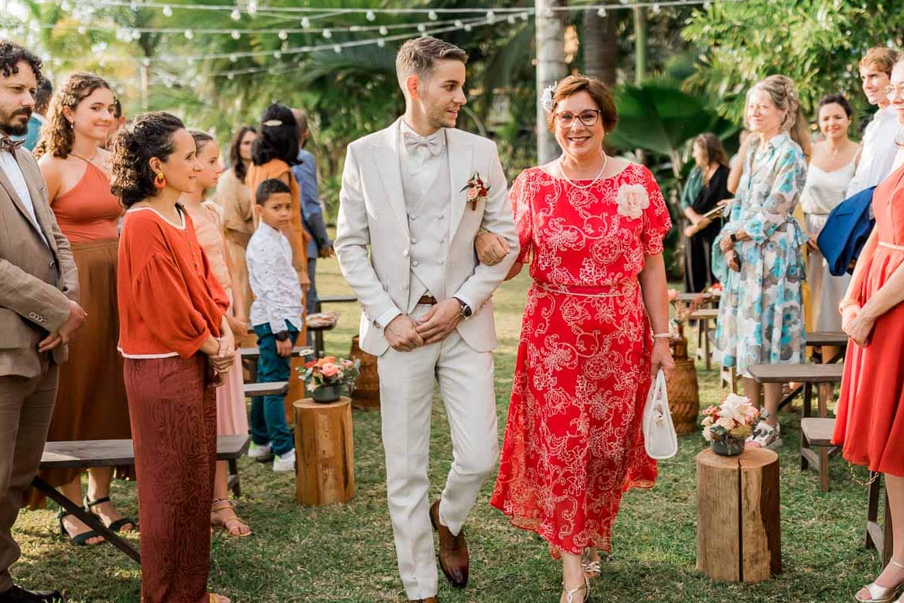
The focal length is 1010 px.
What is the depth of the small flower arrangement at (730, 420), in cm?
439.8
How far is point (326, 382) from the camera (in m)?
5.68
